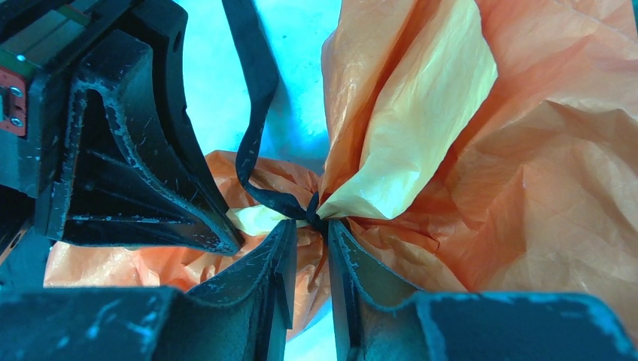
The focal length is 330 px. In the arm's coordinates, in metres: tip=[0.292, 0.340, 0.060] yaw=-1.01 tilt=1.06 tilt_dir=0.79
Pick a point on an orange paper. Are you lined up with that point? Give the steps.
Orange paper: at (519, 219)
Where the gripper would land if lowered straight down: (313, 227)
Offset right in the image ≈ 0.087 m
Offset up in the image ≈ 0.003 m
Image right, in the arm's axes = (cos(yaw), sin(yaw)) = (cos(-1.01), sin(-1.01)) = (0.532, -0.847)
Image up, in the arm's axes = (-sin(yaw), cos(yaw)) = (0.847, 0.532)
Move = offset right × image right + offset up × image up = 0.087 × (0.532, -0.847) + 0.003 × (0.847, 0.532) = (0.049, -0.072) m
Target = tip + move = (0.292, 0.340) + (0.049, -0.072) = (0.341, 0.268) m
Length of the move = √(0.049² + (-0.072)²) = 0.087 m
Lined up (within 0.02 m)? 0.087 ≥ 0.02, so no
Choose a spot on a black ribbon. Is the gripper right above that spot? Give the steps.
Black ribbon: at (259, 68)
Where the gripper would land if lowered straight down: (313, 227)
Offset right in the image ≈ -0.055 m
Offset up in the image ≈ 0.108 m
Image right, in the arm's axes = (cos(yaw), sin(yaw)) = (cos(-1.01), sin(-1.01)) = (0.532, -0.847)
Image up, in the arm's axes = (-sin(yaw), cos(yaw)) = (0.847, 0.532)
Move = offset right × image right + offset up × image up = -0.055 × (0.532, -0.847) + 0.108 × (0.847, 0.532) = (0.062, 0.104) m
Target = tip + move = (0.292, 0.340) + (0.062, 0.104) = (0.354, 0.444) m
Length of the move = √(0.062² + 0.104²) = 0.121 m
Lined up (within 0.02 m)? 0.121 ≥ 0.02, so no
